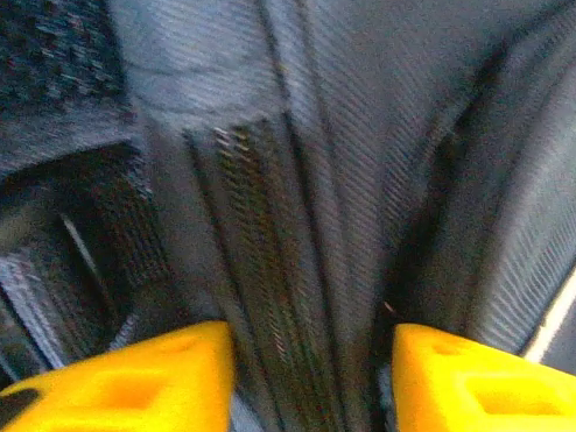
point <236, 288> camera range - 8 centimeters
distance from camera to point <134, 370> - 7 centimeters
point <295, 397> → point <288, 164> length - 5 centimeters
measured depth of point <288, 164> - 7 centimeters
